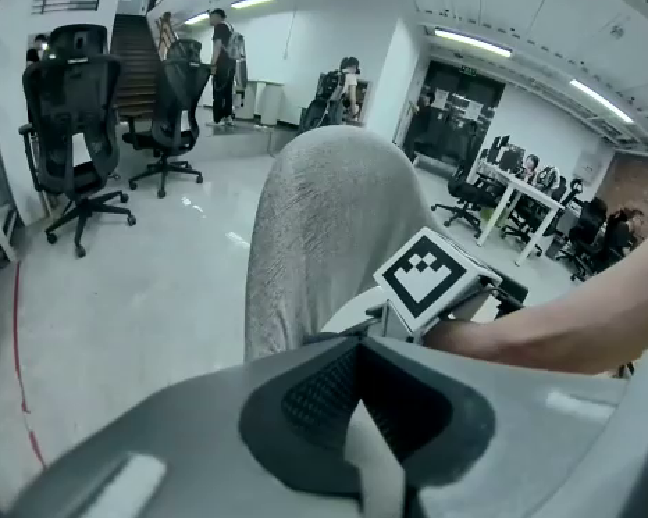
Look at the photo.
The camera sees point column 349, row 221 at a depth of 26.2 cm.
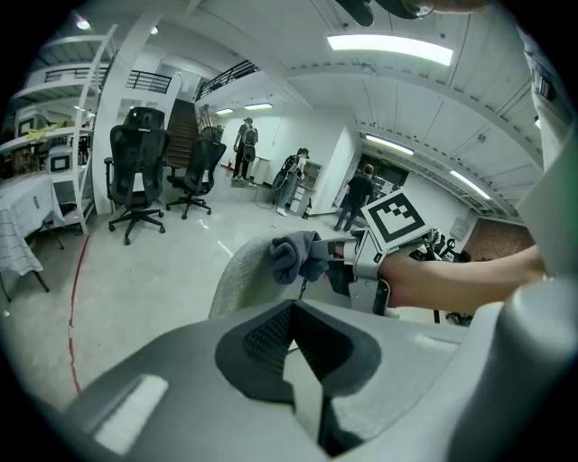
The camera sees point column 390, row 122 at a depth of 205.8 cm.
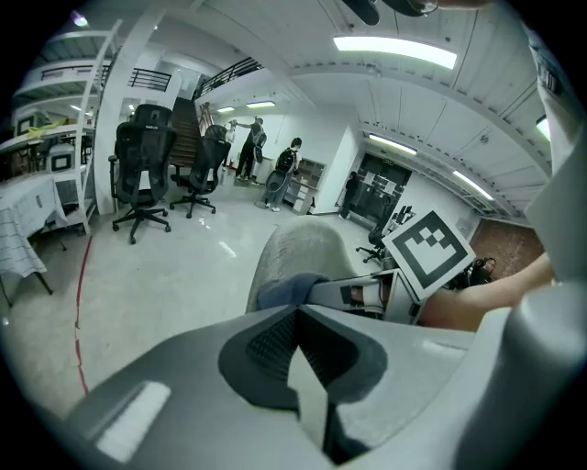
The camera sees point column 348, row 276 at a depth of 42.7 cm.
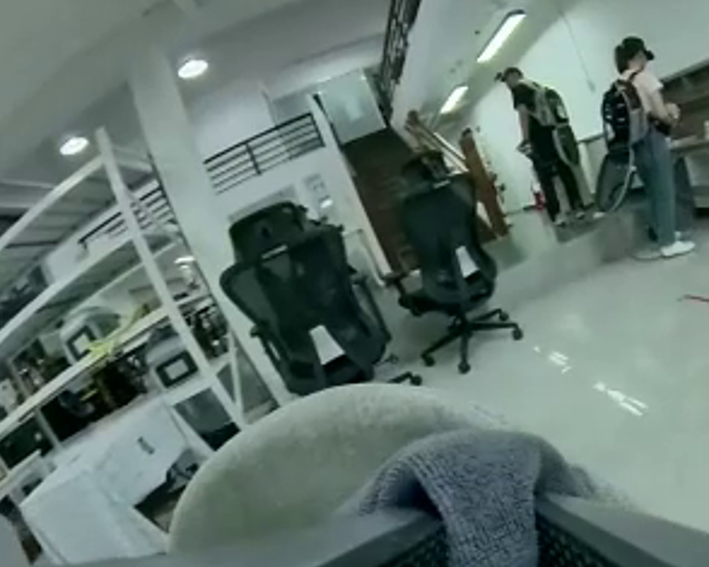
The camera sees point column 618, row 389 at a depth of 105.9 cm.
